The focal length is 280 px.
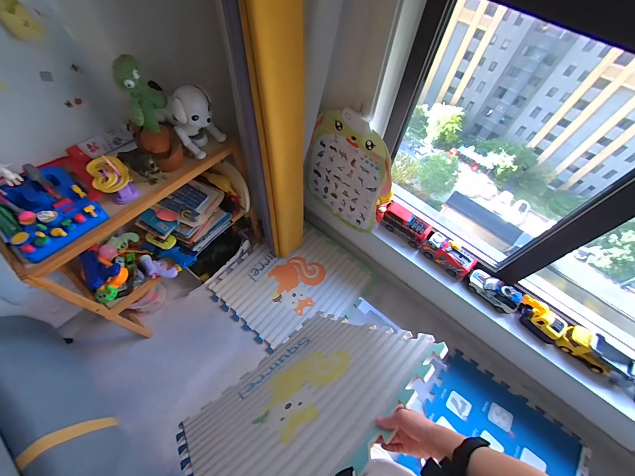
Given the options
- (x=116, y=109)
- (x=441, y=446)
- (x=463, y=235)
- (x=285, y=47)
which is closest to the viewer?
(x=441, y=446)

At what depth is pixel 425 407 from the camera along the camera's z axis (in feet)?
3.699

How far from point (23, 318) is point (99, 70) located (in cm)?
86.1

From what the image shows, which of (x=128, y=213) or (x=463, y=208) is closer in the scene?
(x=128, y=213)

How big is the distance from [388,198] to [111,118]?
36.54 inches

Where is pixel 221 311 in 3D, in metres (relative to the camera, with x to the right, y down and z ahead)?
(-0.435, 0.333, 1.281)

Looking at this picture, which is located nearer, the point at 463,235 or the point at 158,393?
the point at 158,393

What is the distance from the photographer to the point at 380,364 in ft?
2.288

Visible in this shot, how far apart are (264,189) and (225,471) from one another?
787mm

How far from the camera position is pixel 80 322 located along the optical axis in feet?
3.765

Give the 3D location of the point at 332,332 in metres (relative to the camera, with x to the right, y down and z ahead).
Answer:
(0.049, 0.317, 0.940)

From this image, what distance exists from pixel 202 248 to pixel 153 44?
2.148ft

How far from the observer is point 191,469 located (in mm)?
657

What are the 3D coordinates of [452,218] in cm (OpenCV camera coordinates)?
(63.5, -9.3, 132.0)

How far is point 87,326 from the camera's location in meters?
1.175

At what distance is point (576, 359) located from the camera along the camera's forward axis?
95.0cm

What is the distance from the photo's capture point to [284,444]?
610mm

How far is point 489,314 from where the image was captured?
40.34 inches

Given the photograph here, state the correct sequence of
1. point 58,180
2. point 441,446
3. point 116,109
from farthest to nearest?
1. point 116,109
2. point 58,180
3. point 441,446

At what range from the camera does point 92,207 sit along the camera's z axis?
73.4 cm

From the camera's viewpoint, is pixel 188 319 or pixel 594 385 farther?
pixel 188 319

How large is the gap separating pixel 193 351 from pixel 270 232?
59.2cm

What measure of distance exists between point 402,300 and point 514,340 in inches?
18.54
